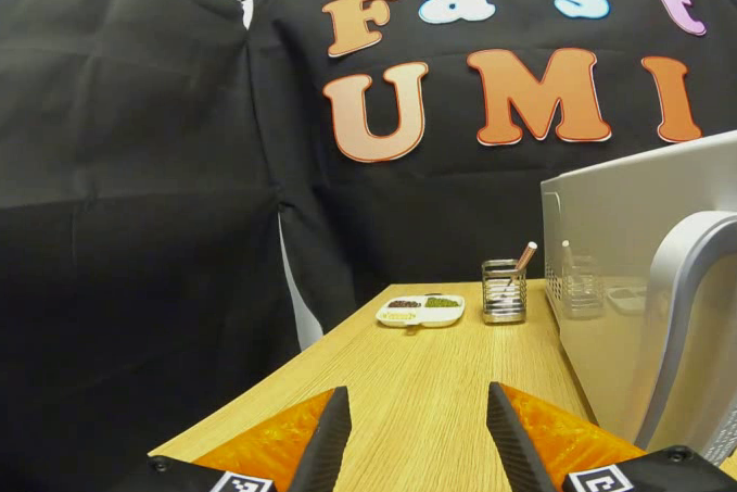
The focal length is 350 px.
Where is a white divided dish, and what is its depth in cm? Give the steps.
Position in the image: (394, 316)
Edges: (378, 310), (462, 310)
Size in the image = 462 - 378 = 84 px
Physical size ~ 16.3 cm
Distance = focal length * physical size / size in the image = 350 * 16.3 / 84 = 67.9 cm
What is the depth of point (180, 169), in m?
0.684
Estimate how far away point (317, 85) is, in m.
0.957
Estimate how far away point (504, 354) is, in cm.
44.2
